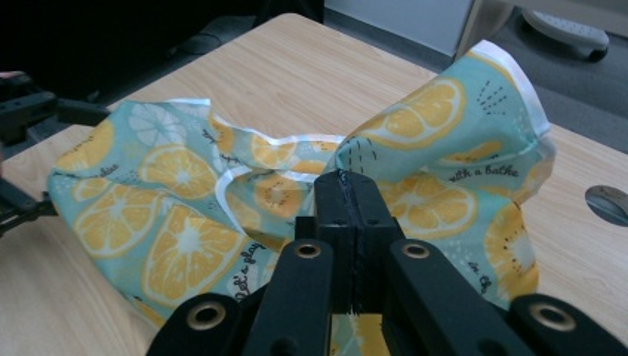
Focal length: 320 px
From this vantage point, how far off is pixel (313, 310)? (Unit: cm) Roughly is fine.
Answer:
5 centimeters
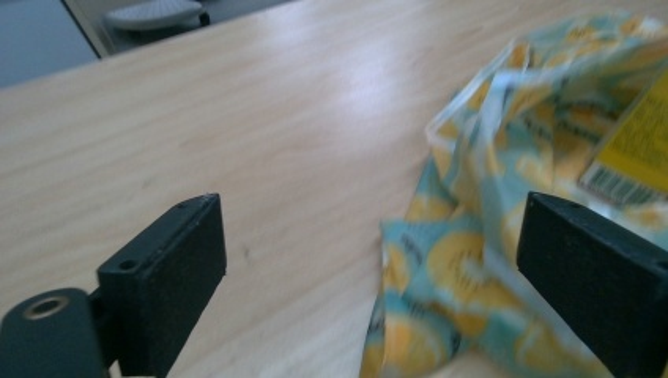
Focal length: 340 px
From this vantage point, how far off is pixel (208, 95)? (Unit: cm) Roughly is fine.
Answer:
31 centimeters
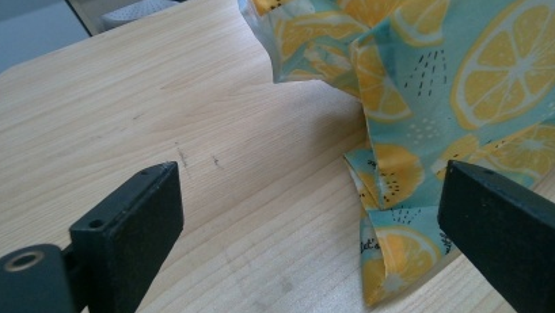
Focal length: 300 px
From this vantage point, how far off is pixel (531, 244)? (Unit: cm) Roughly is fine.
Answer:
6 centimeters
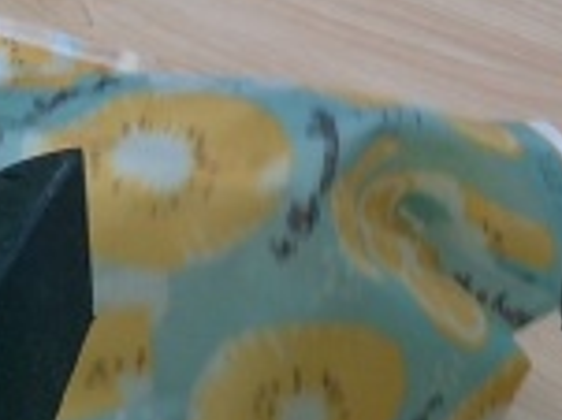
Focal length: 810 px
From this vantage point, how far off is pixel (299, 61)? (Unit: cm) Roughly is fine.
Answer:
37 centimeters
